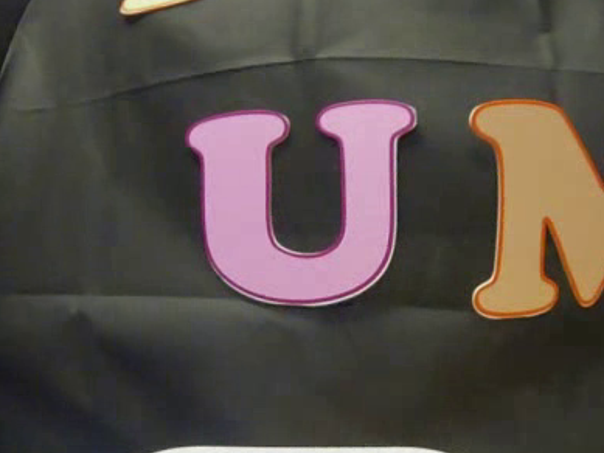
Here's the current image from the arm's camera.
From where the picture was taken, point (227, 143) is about 706 millimeters away.
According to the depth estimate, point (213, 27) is 732 millimeters from the camera.
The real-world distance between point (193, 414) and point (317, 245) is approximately 350 millimeters.
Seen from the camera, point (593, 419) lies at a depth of 542 millimeters.
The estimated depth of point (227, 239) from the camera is 697 millimeters.
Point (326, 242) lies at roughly 665 millimeters from the camera.
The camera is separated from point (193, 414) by 686 millimeters.
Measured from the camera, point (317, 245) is 668 millimeters away.
